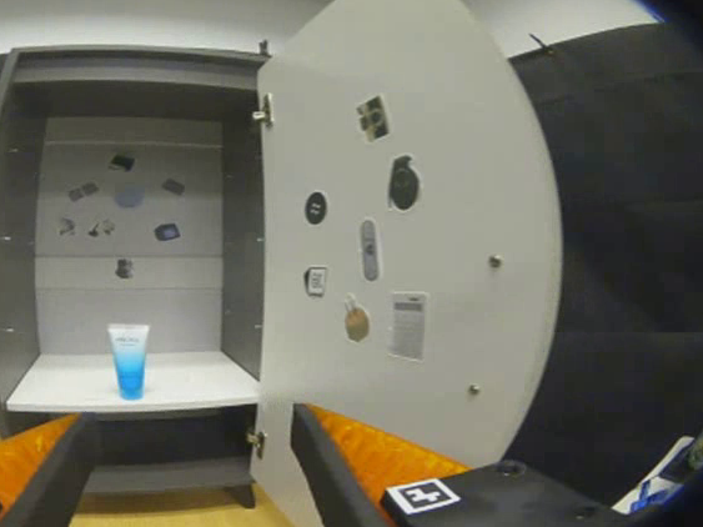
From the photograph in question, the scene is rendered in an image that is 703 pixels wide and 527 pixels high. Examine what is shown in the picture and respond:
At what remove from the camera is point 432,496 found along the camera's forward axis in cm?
8.6

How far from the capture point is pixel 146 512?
474mm

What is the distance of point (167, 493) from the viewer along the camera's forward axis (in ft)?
1.79

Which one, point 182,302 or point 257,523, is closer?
point 257,523

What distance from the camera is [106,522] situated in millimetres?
416

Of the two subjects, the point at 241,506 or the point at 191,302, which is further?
the point at 191,302

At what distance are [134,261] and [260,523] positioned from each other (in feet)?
2.05

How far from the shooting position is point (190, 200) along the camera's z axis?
2.667ft

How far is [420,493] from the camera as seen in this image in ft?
0.29

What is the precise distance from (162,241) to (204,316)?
206 millimetres

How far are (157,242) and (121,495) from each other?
0.57m

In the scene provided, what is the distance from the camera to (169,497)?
0.53m

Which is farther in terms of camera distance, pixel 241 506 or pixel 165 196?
pixel 165 196

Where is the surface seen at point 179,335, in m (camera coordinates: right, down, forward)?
(-0.358, 0.177, 0.795)

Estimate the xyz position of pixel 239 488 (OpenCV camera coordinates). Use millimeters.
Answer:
(-158, 449, 593)

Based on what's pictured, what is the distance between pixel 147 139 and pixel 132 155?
0.179ft

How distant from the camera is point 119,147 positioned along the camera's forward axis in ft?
2.35

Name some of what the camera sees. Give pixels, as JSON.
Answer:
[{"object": "blue tube", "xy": [127, 360]}]
